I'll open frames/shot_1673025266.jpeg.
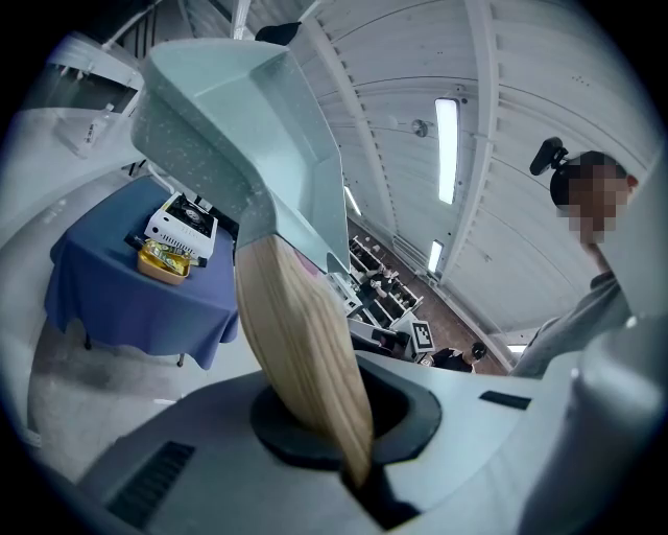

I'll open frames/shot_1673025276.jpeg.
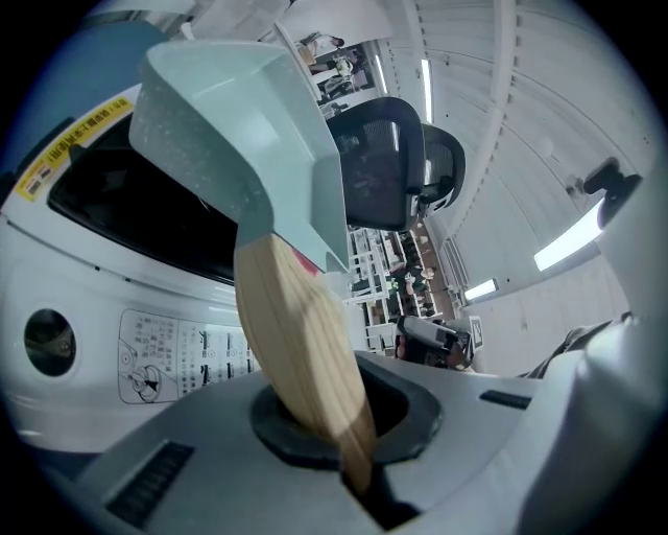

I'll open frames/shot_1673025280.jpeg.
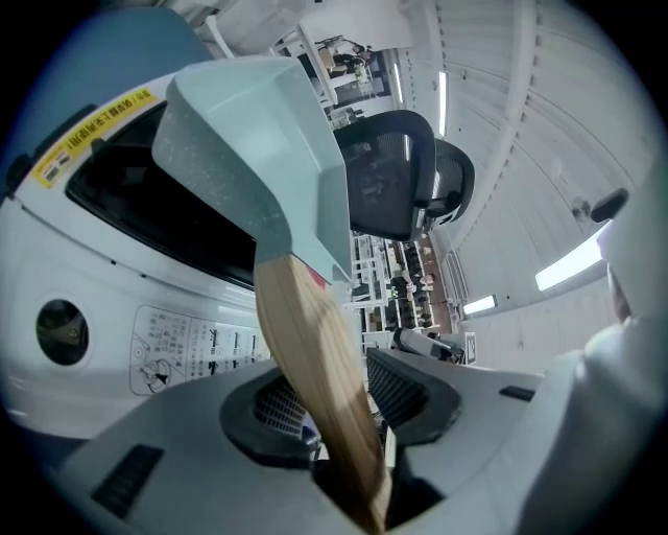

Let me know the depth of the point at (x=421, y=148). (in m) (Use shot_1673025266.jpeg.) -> 1.73
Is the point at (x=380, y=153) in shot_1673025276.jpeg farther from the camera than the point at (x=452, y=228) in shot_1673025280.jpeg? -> Nope
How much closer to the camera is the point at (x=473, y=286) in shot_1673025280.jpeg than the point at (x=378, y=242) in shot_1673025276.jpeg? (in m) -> 1.51
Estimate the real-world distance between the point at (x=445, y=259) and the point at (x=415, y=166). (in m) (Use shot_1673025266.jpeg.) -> 2.07
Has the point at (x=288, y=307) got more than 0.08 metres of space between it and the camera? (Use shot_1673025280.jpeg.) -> Nope
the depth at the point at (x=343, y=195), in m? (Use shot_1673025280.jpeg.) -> 0.15
